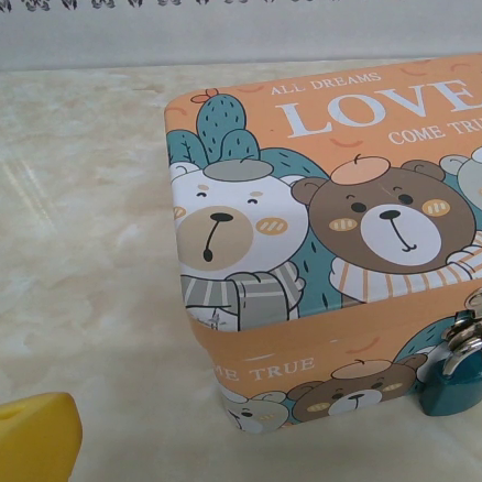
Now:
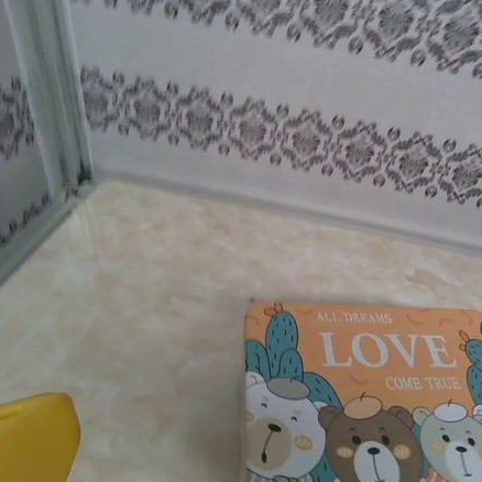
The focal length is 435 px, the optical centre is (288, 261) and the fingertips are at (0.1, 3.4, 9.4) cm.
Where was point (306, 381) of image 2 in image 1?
[265, 158]
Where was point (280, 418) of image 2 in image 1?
[229, 205]
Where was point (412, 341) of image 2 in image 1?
[416, 92]
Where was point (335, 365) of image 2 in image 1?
[307, 134]
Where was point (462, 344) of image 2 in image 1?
out of view
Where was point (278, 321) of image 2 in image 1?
[214, 105]
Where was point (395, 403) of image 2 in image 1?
[410, 157]
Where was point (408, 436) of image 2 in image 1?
[441, 188]
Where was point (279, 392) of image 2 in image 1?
[224, 176]
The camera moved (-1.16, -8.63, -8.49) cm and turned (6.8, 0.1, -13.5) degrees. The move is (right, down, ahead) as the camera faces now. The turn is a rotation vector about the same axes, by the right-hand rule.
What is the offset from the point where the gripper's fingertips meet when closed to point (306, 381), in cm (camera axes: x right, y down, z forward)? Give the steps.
Same point in image 1: (265, 158)
Lens distortion: small
Without the rotation = (265, 158) rotated by (-6.8, -0.1, 13.5) degrees = (283, 208)
Shift in y = 208 - 381 = -173 px
Pixels from centre = 208 - 261 = -53 px
Depth = (focal length * move down - pixels from centre * move ahead) / shift = (435 * (-8.63) - (-53) * (-8.49)) / (-173) = (-3754.05 - 449.97) / (-173) = -4204.02 / (-173) = 24.3 cm
Right of the camera = (x - centre x) * depth / focal length = (306 - 288) * 24.3 / 435 = 1.0 cm
Down from the camera = (y - centre y) * depth / focal length = (381 - 261) * 24.3 / 435 = 6.7 cm
From the fingertips = (right, down, depth) - fingertips = (1.0, 6.7, 24.3) - (0.1, 3.4, 9.4) = (0.9, 3.3, 14.9) cm
Between the fingers? no
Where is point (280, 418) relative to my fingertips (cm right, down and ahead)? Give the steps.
Same point in image 1: (229, 205)
Lens distortion: small
Without the rotation = (229, 205) rotated by (-6.8, -0.1, 13.5) degrees = (237, 244)
Shift in y = 244 - 418 = -174 px
Pixels from centre = 244 - 261 = -17 px
Depth = (focal length * move down - pixels from centre * move ahead) / shift = (435 * (-8.63) - (-17) * (-8.49)) / (-174) = (-3754.05 - 144.33) / (-174) = -3898.38 / (-174) = 22.4 cm
Right of the camera = (x - centre x) * depth / focal length = (280 - 288) * 22.4 / 435 = -0.4 cm
Down from the camera = (y - centre y) * depth / focal length = (418 - 261) * 22.4 / 435 = 8.1 cm
From the fingertips = (right, down, depth) - fingertips = (-0.4, 8.1, 22.4) - (0.1, 3.4, 9.4) = (-0.5, 4.7, 13.0) cm
Between the fingers? no
